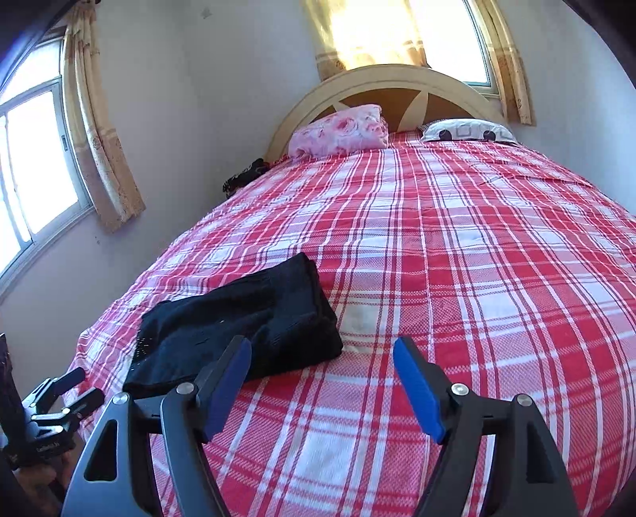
If you measured straight from point column 487, row 240 to point column 175, row 85 with a ruler, what would you get? Measure in centimeters.
=> 226.4
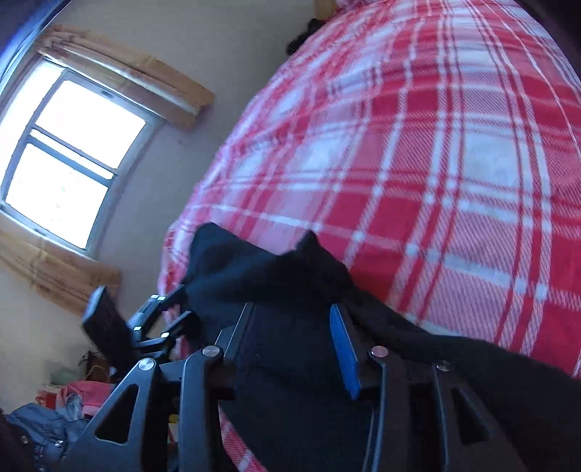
If you measured straight from point column 443, row 223 to point column 333, row 86 with a ruler, what would you get? Measure in centimeters.
=> 21.9
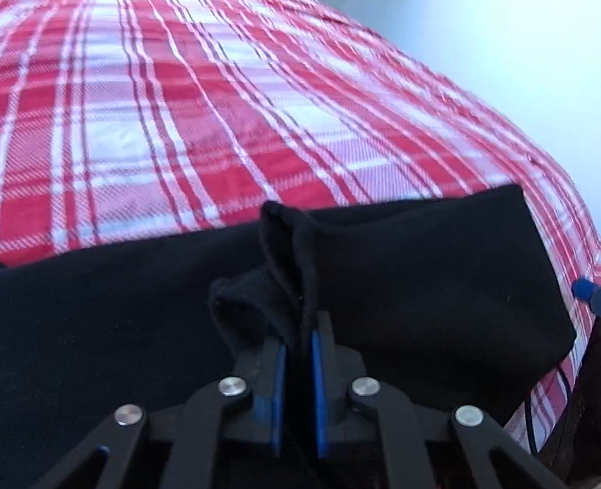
If you measured straight from point column 503, row 244 to point column 350, row 81 with a ruler, what would you get? Measure in centimeters.
=> 30.2
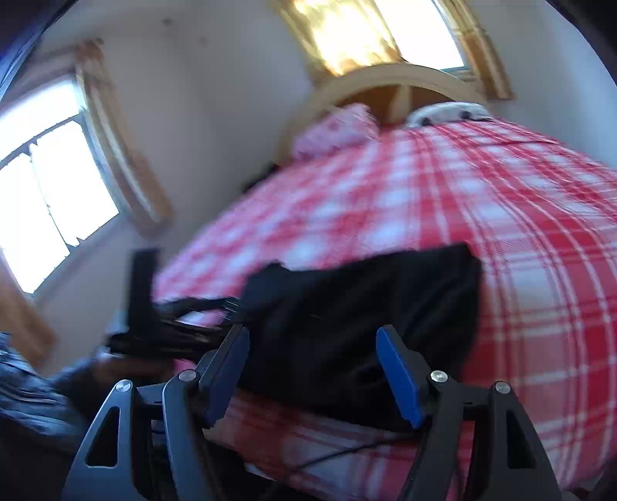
If you measured straight from point column 326, row 398 to point column 304, row 80 with a ruler, what would you get? Measure in centimeters.
=> 210.2
